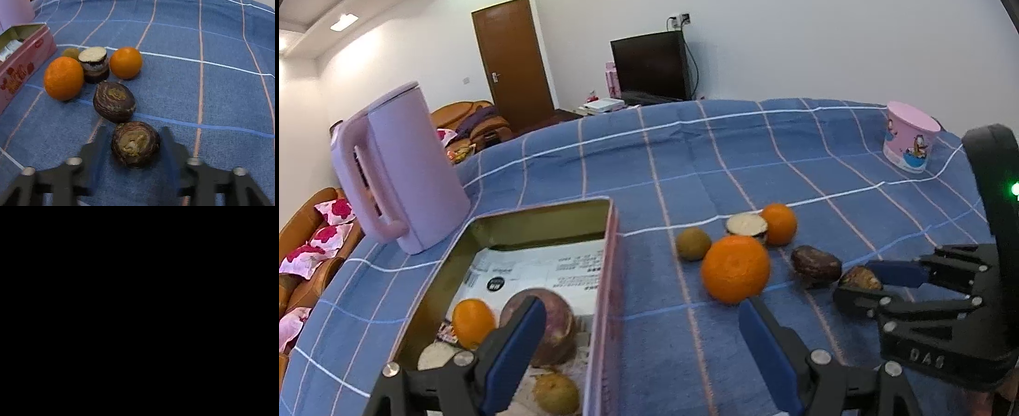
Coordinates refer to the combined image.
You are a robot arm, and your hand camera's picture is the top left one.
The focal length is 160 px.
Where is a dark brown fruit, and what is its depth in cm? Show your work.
Pixel: (113, 101)
Edges: (95, 92), (134, 111)
Apparent size = √((134 − 95)² + (111 − 92)²) = 43 px
Real size ≈ 3.7 cm
Distance = focal length × real size ÷ apparent size = 160 × 3.7 ÷ 43 = 13.8 cm
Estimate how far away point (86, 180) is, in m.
0.066
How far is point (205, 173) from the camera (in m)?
0.063
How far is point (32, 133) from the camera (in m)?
0.136
